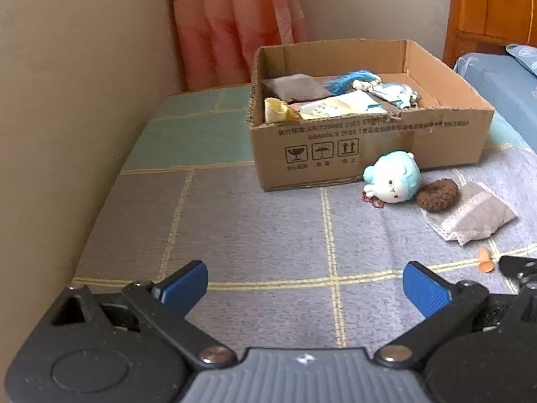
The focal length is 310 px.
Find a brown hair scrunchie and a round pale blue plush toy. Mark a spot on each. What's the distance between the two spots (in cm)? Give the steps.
Brown hair scrunchie: at (438, 195), depth ≈ 25.3 cm
Round pale blue plush toy: at (394, 177), depth ≈ 26.0 cm
Gap in the image plane ≈ 4.2 cm
Depth gap = 26.0 - 25.3 = 0.7 cm
Straight-line distance = sqrt(gap in the image plane^2 + depth gap^2) = sqrt(4.2^2 + 0.7^2) = 4.3 cm
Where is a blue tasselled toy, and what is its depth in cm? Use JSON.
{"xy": [337, 86], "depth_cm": 42.8}
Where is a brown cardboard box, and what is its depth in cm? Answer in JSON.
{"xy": [447, 129], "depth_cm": 27.8}
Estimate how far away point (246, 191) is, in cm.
30.9
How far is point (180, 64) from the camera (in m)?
0.685
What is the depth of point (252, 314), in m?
0.216
